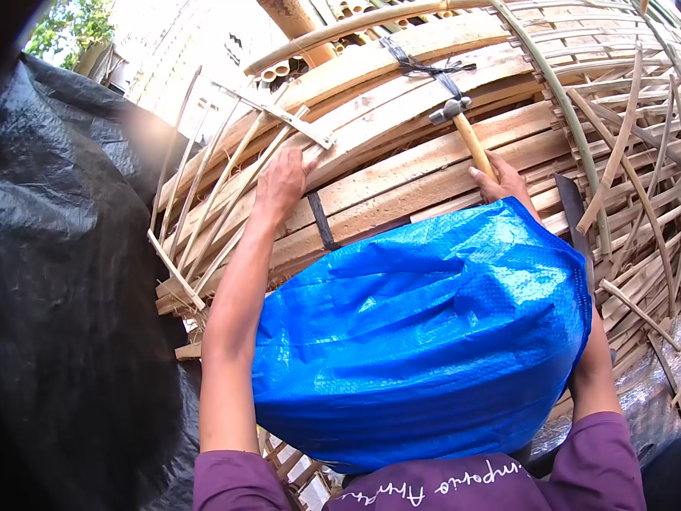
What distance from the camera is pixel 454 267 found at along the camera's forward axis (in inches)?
9.59

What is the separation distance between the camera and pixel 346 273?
335 mm

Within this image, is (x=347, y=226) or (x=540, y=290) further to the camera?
(x=347, y=226)

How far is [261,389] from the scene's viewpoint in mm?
338

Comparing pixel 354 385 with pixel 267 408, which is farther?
pixel 267 408

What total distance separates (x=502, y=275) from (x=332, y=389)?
0.207 metres

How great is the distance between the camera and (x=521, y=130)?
0.323 m

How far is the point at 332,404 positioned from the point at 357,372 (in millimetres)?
52

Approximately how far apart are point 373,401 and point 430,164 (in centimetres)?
35.8

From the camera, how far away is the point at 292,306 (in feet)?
1.272

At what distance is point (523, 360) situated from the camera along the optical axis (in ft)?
0.580

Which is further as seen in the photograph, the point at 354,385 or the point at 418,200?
the point at 418,200

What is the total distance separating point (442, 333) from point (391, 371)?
6.2 centimetres

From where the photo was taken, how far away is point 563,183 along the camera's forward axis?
0.292m

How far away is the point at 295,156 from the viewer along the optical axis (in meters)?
0.412

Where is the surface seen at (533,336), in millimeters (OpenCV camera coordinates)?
(165, 72, 173)

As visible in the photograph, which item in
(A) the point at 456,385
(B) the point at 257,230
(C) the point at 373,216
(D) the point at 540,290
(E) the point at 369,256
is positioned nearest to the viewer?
(D) the point at 540,290

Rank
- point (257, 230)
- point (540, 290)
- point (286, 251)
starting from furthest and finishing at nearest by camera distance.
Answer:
point (286, 251), point (257, 230), point (540, 290)

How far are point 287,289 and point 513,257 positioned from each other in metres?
0.315

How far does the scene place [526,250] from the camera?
18.6cm

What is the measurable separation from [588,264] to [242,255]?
0.546 metres

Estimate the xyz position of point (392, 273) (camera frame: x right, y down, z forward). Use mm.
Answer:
(62, 21, 306)

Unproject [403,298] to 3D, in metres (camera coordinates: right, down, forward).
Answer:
(0.069, 0.048, 0.279)
